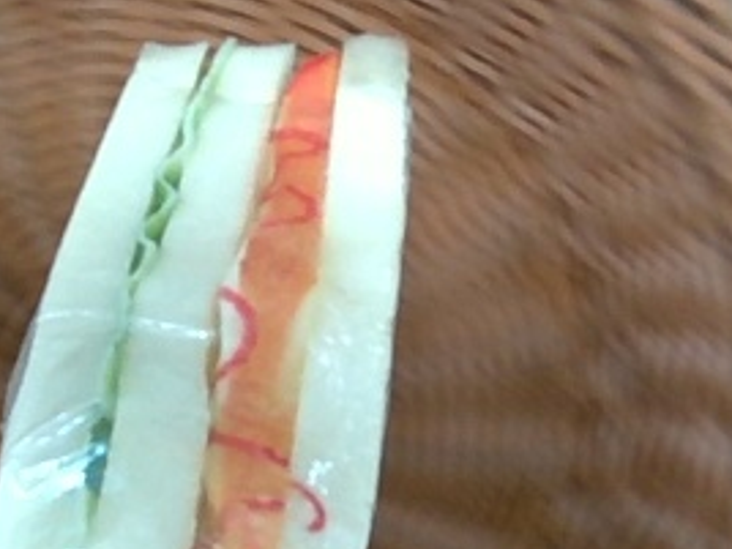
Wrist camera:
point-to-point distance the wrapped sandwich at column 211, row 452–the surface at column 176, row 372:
13 mm
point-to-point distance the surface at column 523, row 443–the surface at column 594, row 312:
36 mm
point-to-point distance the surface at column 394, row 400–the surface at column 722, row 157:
94 mm
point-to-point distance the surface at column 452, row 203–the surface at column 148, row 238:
112 mm
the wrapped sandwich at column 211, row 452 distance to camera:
136 mm
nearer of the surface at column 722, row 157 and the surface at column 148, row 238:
The surface at column 148, row 238
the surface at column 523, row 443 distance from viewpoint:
263 mm
